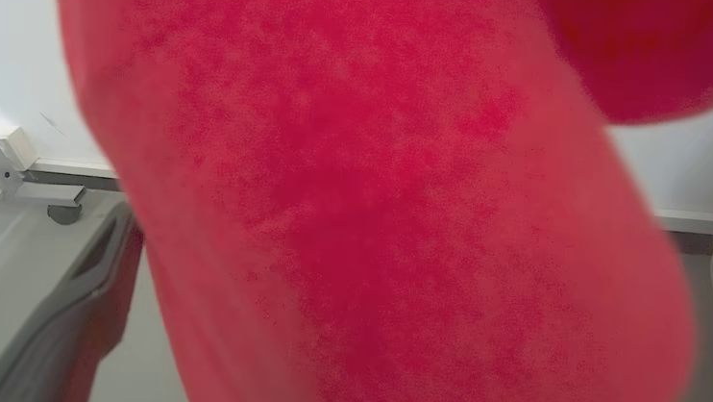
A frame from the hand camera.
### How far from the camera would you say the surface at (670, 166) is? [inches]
24.6 inches.

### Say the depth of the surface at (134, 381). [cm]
61.6 centimeters.

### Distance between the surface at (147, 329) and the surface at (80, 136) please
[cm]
42.8 centimeters.

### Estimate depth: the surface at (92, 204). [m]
0.892 meters.

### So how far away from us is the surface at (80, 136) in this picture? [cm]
84.2 centimeters.

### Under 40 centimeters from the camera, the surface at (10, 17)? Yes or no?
No.

